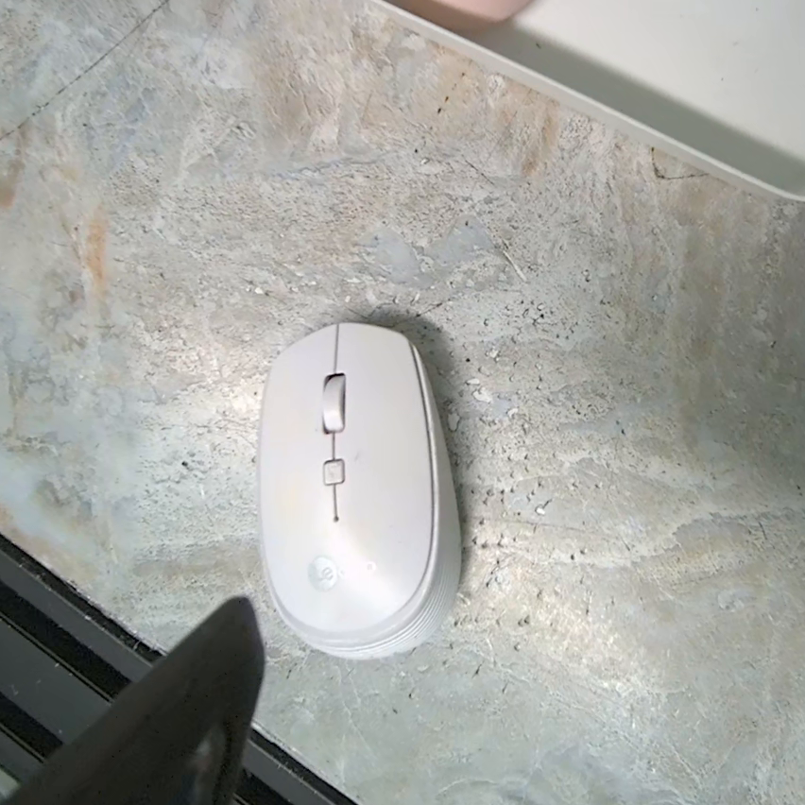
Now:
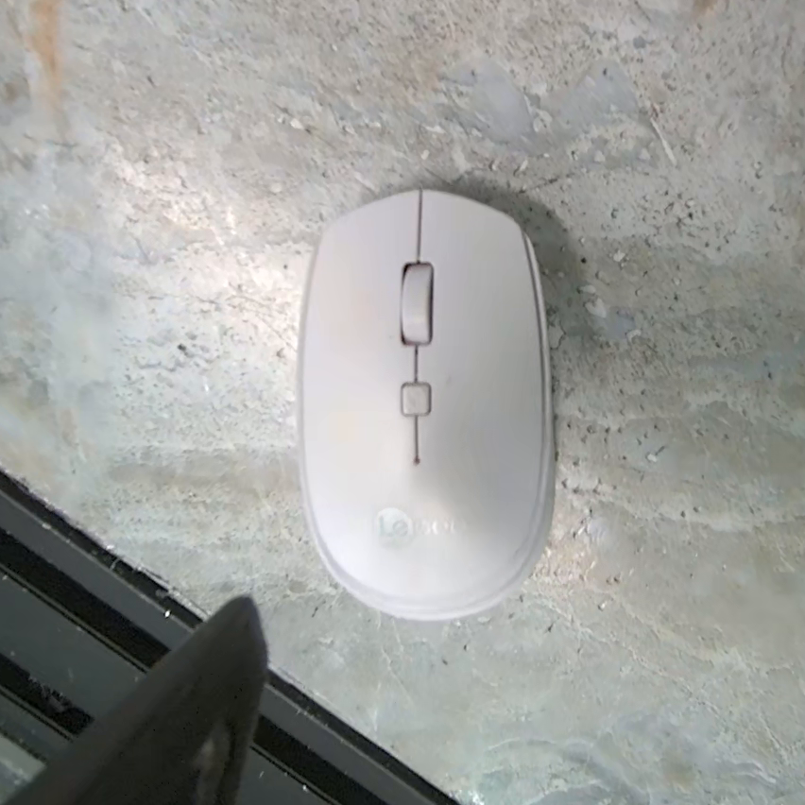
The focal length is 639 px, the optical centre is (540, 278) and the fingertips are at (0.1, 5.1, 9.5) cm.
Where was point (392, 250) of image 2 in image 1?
[317, 367]
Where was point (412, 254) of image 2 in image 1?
[331, 368]
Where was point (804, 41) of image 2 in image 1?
[604, 181]
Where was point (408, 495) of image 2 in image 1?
[332, 546]
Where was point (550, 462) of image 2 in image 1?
[452, 519]
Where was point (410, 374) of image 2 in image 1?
[329, 454]
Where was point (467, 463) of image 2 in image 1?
[374, 517]
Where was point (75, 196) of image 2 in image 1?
[112, 361]
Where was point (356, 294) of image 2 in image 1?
[293, 402]
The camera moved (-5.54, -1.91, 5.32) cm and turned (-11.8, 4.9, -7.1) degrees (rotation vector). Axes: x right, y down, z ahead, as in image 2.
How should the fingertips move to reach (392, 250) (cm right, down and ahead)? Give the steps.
Match in image 1: (317, 367)
Lens distortion: small
Without the rotation = (317, 367) rotated by (11.8, -4.9, 7.1) degrees = (253, 203)
Disparity in x = 253 − 392 = -139 px
Pixels from centre = 253 − 540 = -287 px
Depth = (focal length × move right − pixels from centre × move ahead) ÷ disparity = (639 × (-5.54) − (-287) × 5.32) ÷ (-139) = (-3540.06 − (-1526.84)) ÷ (-139) = -2013.22 ÷ (-139) = 14.5 cm
Right of the camera = (x − centre x) × depth ÷ focal length = (392 − 540) × 14.5 ÷ 639 = -3.4 cm
Down from the camera = (y − centre y) × depth ÷ focal length = (250 − 278) × 14.5 ÷ 639 = -0.6 cm
Offset = (right, down, depth) − fingertips = (-3.4, -0.6, 14.5) − (0.1, 5.1, 9.5) = (-3.5, -5.7, 5.0) cm
Between the fingers? no
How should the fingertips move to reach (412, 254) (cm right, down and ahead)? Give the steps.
Match in image 1: (331, 368)
Lens distortion: small
Without the rotation = (331, 368) rotated by (11.8, -4.9, 7.1) degrees = (268, 206)
Disparity in x = 268 − 412 = -144 px
Pixels from centre = 268 − 540 = -272 px
Depth = (focal length × move right − pixels from centre × move ahead) ÷ disparity = (639 × (-5.54) − (-272) × 5.32) ÷ (-144) = (-3540.06 − (-1447.04)) ÷ (-144) = -2093.02 ÷ (-144) = 14.5 cm
Right of the camera = (x − centre x) × depth ÷ focal length = (412 − 540) × 14.5 ÷ 639 = -2.9 cm
Down from the camera = (y − centre y) × depth ÷ focal length = (254 − 278) × 14.5 ÷ 639 = -0.5 cm
Offset = (right, down, depth) − fingertips = (-2.9, -0.5, 14.5) − (0.1, 5.1, 9.5) = (-3.0, -5.6, 5.0) cm
Between the fingers? no
